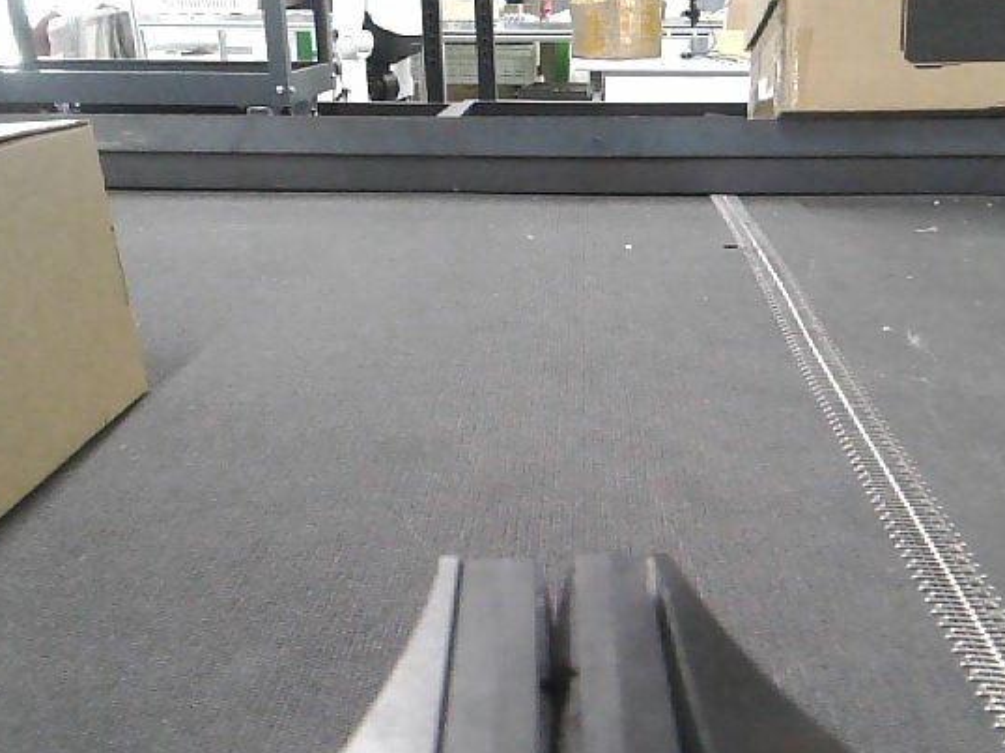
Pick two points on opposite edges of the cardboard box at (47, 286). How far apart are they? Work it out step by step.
Actual size ≈ 16.9 cm
Opposite edges: (47, 122), (47, 475)
Size in the image = 475 - 122 = 353 px
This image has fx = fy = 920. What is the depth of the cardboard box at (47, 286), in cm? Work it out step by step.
Depth = focal length × actual size / size in the image = 920 × 16.9 / 353 = 44.0 cm
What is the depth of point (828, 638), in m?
0.332
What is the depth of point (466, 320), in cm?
64.3
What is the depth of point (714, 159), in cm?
97.6
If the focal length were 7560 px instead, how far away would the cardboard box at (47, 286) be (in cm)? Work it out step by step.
Depth = focal length × actual size / size in the image = 7560 × 16.9 / 353 = 361.9 cm
